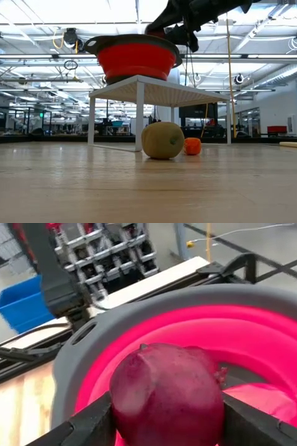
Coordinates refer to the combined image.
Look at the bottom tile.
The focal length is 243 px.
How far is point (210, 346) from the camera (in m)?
0.232
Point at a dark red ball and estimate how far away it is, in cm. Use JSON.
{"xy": [169, 406], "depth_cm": 7.9}
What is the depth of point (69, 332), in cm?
60.6
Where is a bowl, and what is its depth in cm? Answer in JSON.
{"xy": [288, 373], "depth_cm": 18.7}
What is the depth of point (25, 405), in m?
0.501
